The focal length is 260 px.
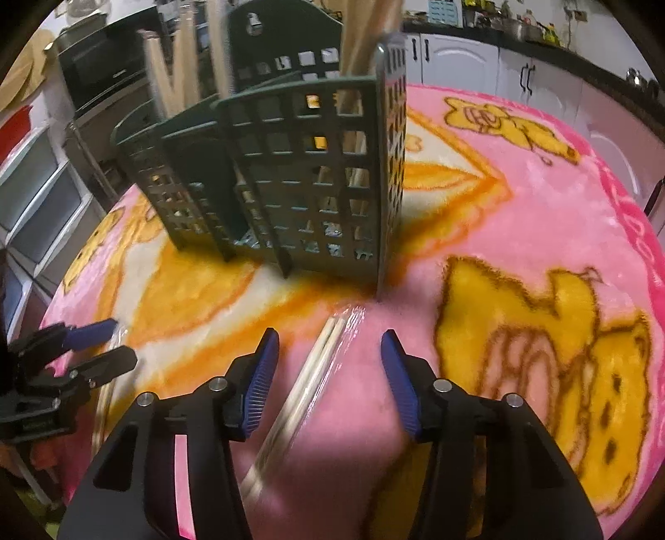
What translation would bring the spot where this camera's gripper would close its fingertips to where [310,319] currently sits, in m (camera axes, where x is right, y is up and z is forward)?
(-0.012, 0.011, 0.007)

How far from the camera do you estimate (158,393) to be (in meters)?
0.120

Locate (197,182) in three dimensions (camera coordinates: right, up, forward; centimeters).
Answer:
(-7.3, 5.0, 12.2)

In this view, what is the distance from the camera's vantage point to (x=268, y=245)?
14.7 cm

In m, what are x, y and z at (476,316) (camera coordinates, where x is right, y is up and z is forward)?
(0.079, -0.024, 0.120)

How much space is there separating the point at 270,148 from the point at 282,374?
0.105 m

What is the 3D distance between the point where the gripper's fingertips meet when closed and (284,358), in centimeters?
2.6

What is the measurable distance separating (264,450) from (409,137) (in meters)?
0.297

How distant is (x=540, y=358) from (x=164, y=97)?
300 millimetres

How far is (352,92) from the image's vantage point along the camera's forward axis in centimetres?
6.3

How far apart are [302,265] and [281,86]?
0.103 metres

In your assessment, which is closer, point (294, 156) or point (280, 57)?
point (294, 156)

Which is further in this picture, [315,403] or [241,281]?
[241,281]

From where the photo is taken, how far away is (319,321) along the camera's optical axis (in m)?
0.135

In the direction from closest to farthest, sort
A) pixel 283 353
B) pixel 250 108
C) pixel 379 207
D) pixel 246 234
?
pixel 250 108
pixel 379 207
pixel 283 353
pixel 246 234

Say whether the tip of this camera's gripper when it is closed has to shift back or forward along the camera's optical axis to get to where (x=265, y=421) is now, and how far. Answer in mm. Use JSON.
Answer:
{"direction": "back", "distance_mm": 22}

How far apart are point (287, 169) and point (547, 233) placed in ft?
0.621

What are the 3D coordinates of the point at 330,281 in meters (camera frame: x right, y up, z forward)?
(0.000, -0.005, 0.149)

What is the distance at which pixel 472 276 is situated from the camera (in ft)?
0.436

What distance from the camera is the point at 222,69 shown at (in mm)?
107

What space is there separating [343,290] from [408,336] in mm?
45

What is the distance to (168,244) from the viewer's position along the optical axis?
201mm

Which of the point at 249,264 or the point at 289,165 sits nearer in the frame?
the point at 289,165

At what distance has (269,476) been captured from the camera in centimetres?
8.9

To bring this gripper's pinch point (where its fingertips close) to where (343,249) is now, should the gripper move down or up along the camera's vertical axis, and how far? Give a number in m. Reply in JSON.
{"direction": "up", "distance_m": 0.048}

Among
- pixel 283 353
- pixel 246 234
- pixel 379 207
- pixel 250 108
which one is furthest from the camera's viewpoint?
pixel 246 234

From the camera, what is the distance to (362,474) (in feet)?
0.282
